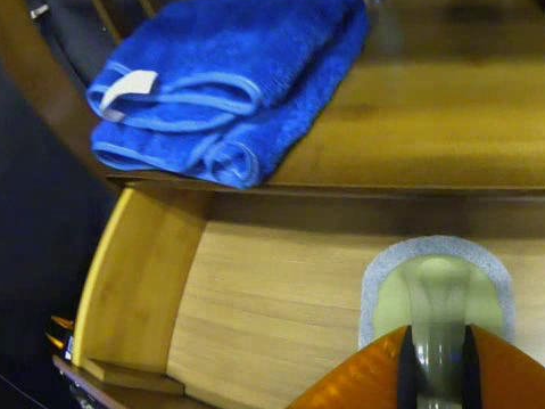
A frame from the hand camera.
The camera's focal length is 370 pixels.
Estimate how far from the lens the open drawer at column 252, row 300 is. I need it in cm. Answer: 33 cm
What's the distance between the countertop at column 525, row 106 and the spot at pixel column 477, row 15, in cm? Answer: 14 cm
How far do you reckon the folded blue towel at column 229, row 78 is from the spot at pixel column 312, row 166, in cm? Answer: 7 cm
